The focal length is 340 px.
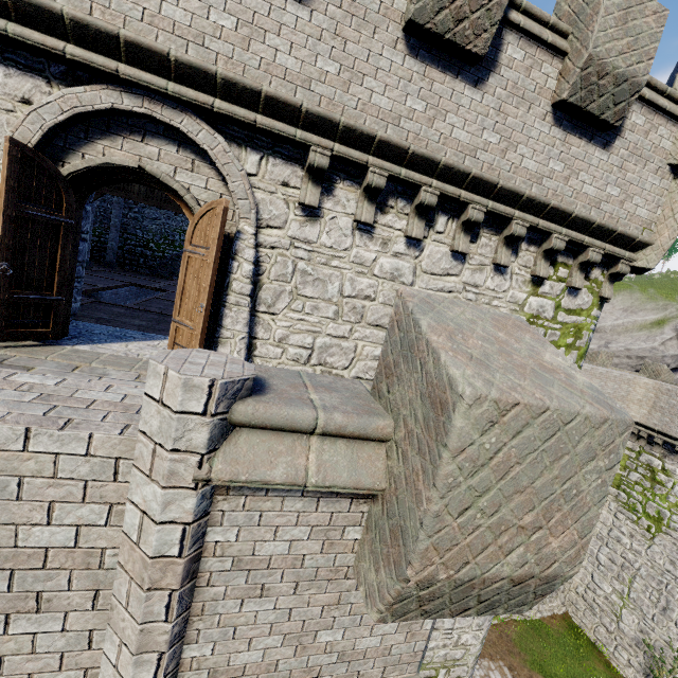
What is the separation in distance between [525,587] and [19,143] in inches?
277

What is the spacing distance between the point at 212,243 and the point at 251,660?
186 inches

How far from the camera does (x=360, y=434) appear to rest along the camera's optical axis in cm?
243

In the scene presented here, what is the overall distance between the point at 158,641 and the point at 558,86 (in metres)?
8.98

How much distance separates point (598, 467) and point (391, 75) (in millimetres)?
5891

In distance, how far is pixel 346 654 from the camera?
290cm

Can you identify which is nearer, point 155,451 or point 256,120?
point 155,451

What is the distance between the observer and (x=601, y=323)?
52.3 m

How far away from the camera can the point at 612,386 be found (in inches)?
757

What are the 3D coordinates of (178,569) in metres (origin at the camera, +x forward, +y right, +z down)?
(2.19, -1.04, 1.49)

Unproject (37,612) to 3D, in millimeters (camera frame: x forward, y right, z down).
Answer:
(2561, -2276, 2068)

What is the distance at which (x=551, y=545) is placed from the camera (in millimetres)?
2248

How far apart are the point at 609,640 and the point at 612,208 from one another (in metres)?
25.7

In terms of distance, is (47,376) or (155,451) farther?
(47,376)

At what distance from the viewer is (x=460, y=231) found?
253 inches

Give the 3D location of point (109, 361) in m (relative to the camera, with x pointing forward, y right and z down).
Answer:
(5.11, -3.46, 0.34)

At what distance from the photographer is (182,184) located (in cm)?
526

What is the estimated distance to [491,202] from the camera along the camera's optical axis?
6238 mm

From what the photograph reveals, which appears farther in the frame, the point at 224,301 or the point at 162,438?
the point at 224,301

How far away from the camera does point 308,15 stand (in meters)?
4.85

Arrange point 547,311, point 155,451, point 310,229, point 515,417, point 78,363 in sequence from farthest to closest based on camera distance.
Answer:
point 547,311
point 310,229
point 78,363
point 155,451
point 515,417

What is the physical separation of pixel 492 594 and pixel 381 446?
124 centimetres

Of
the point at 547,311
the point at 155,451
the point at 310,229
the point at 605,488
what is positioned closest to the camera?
the point at 155,451
